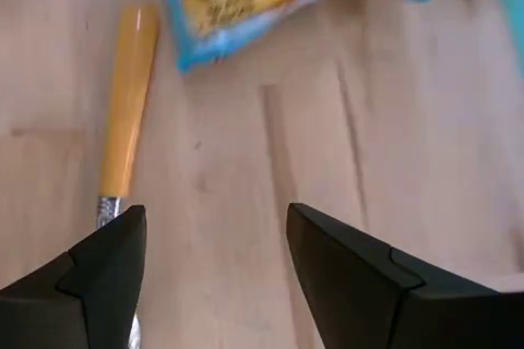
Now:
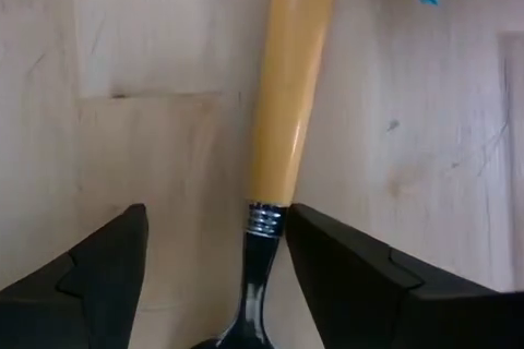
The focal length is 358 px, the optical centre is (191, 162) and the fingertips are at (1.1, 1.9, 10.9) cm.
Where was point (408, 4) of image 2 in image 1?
[204, 71]
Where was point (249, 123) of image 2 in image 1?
[104, 147]
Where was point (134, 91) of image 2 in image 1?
[26, 130]
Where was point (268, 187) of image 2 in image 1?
[111, 185]
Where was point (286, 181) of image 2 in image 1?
[123, 178]
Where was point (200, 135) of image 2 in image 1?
[71, 157]
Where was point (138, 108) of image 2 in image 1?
[29, 142]
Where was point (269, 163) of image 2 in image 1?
[112, 169]
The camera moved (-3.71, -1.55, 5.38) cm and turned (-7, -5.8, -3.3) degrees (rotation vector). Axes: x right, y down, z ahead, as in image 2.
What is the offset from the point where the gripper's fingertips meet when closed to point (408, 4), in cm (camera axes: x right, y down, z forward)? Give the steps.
Match in image 1: (204, 71)
Lens distortion: small
With the camera's turn undone = (204, 71) rotated by (7, 5.8, 3.3) degrees = (249, 24)
Disparity in x = 249 − 408 = -159 px
Pixels from centre = 249 − 191 = 58 px
Depth = (focal length × move right − pixels from centre × move ahead) / disparity = (358 × (-3.71) − 58 × 5.38) / (-159) = (-1328.18 − 312.04) / (-159) = -1640.22 / (-159) = 10.3 cm
Right of the camera ≈ 6.4 cm
Down from the camera ≈ -4.6 cm
From the fingertips = (right, down, depth) − fingertips = (6.4, -4.6, 10.3) − (1.1, 1.9, 10.9) = (5.3, -6.5, -0.6) cm
Between the fingers? no
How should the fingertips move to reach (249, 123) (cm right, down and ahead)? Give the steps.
Match in image 1: (104, 147)
Lens distortion: small
With the camera's turn undone = (104, 147) rotated by (7, 5.8, 3.3) degrees = (143, 99)
Disparity in x = 143 − 249 = -106 px
Pixels from centre = 143 − 191 = -48 px
Depth = (focal length × move right − pixels from centre × move ahead) / disparity = (358 × (-3.71) − (-48) × 5.38) / (-106) = (-1328.18 − (-258.24)) / (-106) = -1069.94 / (-106) = 10.1 cm
Right of the camera = (x − centre x) × depth / focal length = (249 − 191) × 10.1 / 358 = 1.6 cm
Down from the camera = (y − centre y) × depth / focal length = (123 − 162) × 10.1 / 358 = -1.1 cm
From the fingertips = (right, down, depth) − fingertips = (1.6, -1.1, 10.1) − (1.1, 1.9, 10.9) = (0.5, -3.0, -0.8) cm
Between the fingers? no
